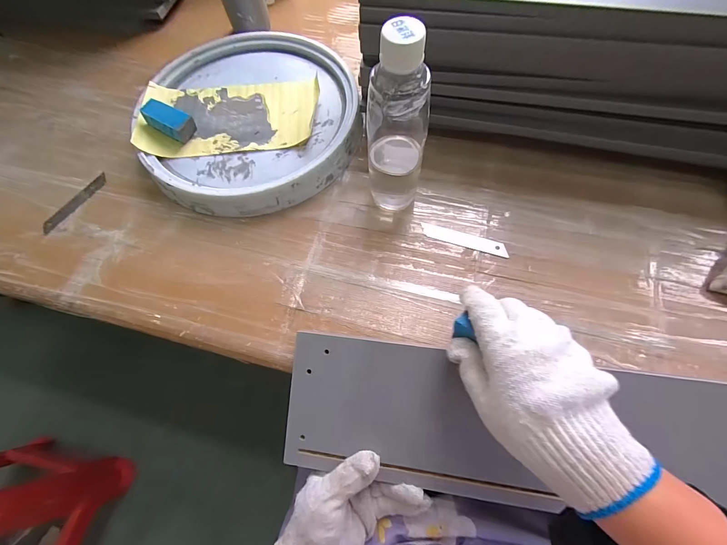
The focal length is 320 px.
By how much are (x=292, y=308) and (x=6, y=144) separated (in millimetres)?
489

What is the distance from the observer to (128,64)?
0.526m

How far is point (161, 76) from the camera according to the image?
1.494 feet

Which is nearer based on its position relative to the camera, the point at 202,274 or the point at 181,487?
the point at 202,274

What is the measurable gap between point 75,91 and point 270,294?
1.567 ft

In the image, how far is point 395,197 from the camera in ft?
1.314

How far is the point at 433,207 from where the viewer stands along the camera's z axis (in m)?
0.391

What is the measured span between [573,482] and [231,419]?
3.912ft

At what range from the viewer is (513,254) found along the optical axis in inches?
14.37

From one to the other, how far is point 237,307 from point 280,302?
48mm

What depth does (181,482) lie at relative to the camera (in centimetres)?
101.7

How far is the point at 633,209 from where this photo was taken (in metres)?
0.393

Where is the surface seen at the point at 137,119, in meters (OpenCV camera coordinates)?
(-0.287, -0.195, 0.408)

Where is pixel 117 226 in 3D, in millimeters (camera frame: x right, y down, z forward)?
(-304, -57, 398)

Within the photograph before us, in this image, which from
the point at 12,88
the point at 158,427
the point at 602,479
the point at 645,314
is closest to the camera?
the point at 602,479

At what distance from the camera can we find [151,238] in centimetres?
38.7

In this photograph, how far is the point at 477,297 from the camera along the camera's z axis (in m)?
0.252

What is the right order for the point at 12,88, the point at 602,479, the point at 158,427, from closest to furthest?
the point at 602,479 < the point at 12,88 < the point at 158,427

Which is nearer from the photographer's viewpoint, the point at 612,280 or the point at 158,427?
the point at 612,280

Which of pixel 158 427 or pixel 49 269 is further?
pixel 158 427

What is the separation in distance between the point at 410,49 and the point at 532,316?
8.38 inches

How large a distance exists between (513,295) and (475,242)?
72 mm

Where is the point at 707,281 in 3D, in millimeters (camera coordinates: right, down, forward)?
(365, 9, 341)
